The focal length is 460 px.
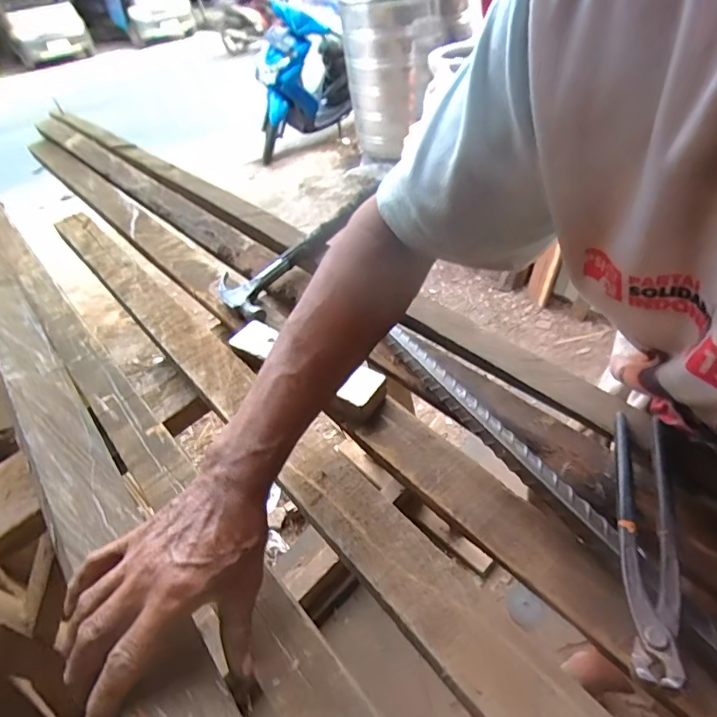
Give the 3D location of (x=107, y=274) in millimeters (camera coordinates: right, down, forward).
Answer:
(-375, -125, 684)

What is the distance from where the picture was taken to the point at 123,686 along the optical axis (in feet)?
0.918

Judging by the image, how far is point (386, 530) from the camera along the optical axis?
384mm

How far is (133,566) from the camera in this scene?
12.45 inches

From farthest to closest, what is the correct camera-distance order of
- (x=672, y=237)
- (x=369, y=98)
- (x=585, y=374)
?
1. (x=369, y=98)
2. (x=585, y=374)
3. (x=672, y=237)

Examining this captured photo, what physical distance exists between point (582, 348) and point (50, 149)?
1.726 meters

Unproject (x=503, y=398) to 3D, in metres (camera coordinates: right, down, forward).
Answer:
(0.154, 0.043, 0.488)

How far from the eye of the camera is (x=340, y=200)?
2.767 m

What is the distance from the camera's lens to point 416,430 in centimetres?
47.5

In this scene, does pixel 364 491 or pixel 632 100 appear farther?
pixel 364 491

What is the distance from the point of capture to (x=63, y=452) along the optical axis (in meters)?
0.447

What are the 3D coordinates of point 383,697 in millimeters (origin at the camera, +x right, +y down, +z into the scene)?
(54, 727, 983)

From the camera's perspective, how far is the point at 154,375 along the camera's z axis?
0.624 meters

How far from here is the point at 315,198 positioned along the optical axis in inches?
105.59

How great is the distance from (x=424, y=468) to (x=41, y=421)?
390mm

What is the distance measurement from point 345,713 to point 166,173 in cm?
102.7

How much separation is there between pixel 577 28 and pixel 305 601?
115.7 centimetres

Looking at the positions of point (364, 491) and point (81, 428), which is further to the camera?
point (81, 428)

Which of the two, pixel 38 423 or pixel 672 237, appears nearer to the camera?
pixel 672 237

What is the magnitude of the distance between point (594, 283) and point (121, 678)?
0.395 meters

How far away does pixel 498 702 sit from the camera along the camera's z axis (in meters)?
0.298

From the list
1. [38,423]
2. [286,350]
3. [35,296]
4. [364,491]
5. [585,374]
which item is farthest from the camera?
[585,374]

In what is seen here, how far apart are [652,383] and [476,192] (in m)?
0.177
